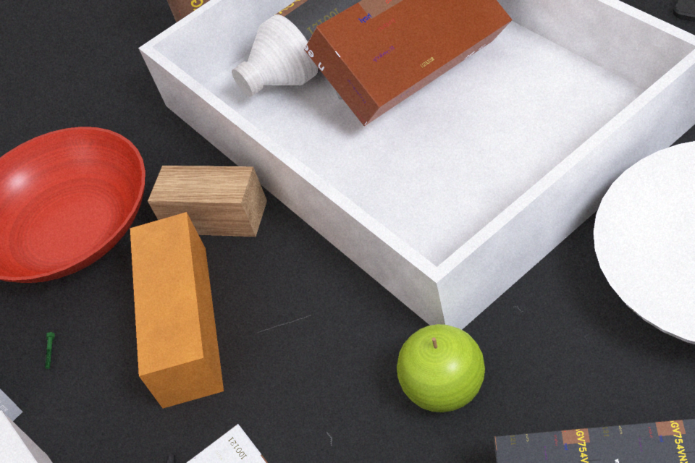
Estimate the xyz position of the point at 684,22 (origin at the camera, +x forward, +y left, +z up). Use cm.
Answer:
(85.1, -30.8, 19.1)

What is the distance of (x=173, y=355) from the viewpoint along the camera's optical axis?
671mm

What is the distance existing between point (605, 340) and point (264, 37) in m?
0.411

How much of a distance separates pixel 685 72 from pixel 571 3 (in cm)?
13.9

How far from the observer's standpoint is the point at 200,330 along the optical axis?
68.1 cm

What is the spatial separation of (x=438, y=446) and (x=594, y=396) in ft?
0.370

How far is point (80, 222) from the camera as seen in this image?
32.99 inches

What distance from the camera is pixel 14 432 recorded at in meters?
0.627

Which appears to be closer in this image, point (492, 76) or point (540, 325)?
point (540, 325)

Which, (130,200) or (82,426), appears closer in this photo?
(82,426)

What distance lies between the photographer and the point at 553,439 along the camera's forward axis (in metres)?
0.579

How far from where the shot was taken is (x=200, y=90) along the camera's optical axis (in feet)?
2.653

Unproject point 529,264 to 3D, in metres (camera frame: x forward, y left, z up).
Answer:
(0.711, -0.139, -0.025)

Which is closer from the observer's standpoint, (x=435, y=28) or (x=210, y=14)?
(x=435, y=28)

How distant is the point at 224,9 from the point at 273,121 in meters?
0.123

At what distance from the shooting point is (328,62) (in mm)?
791

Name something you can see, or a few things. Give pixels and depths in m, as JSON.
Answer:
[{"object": "bowl", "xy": [66, 201], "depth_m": 0.859}]

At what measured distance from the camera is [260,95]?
2.948ft
